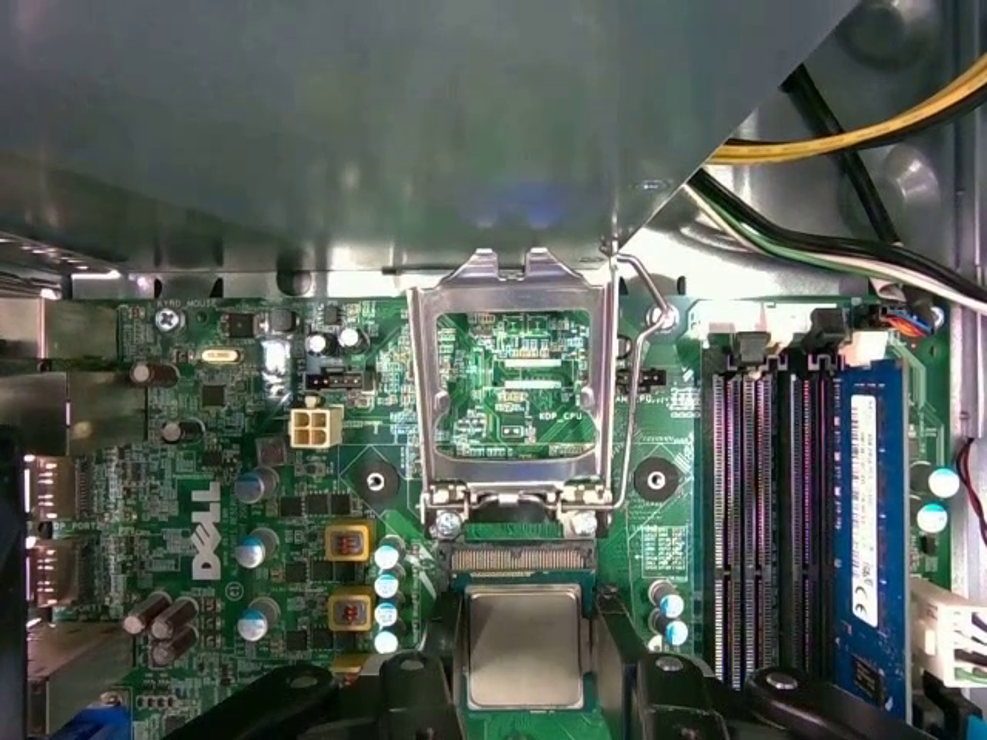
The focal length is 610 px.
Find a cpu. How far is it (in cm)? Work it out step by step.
Location: (526, 648)
Edges: (524, 583), (524, 709)
Size in pixels = 709 - 583 = 126 px
Real size: about 3.3 cm
Distance from the camera = focal length * real size / size in pixels = 610 * 3.3 / 126 = 16.0 cm
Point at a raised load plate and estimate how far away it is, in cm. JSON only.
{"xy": [426, 386], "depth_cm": 15.6}
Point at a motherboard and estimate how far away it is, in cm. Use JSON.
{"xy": [201, 432], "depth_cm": 16.3}
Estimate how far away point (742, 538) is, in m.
0.16
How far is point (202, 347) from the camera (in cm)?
16.4
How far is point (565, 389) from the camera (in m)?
0.16
